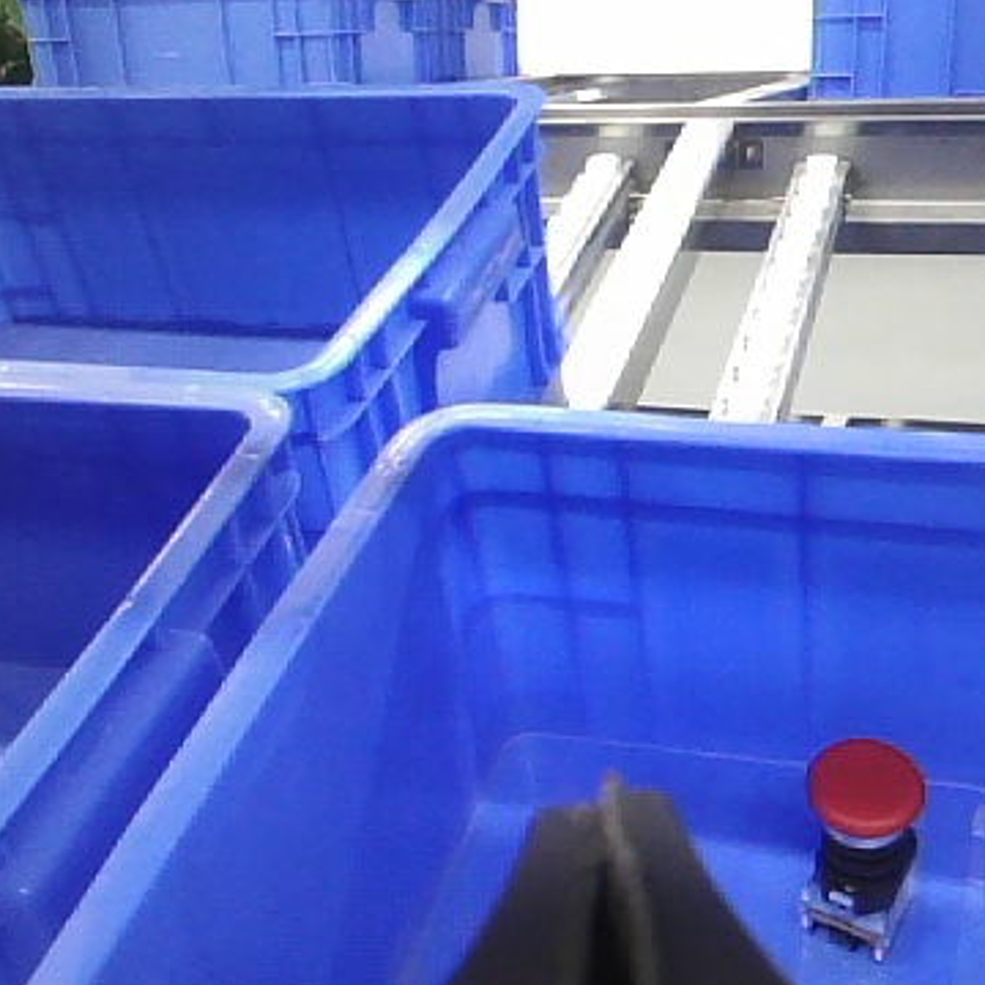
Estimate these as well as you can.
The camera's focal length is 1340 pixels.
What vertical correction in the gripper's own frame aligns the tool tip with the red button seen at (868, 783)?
Down 0.162 metres.
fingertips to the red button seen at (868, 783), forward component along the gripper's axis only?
0.290 metres.
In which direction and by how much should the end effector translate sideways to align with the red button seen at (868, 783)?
Right 0.091 metres.
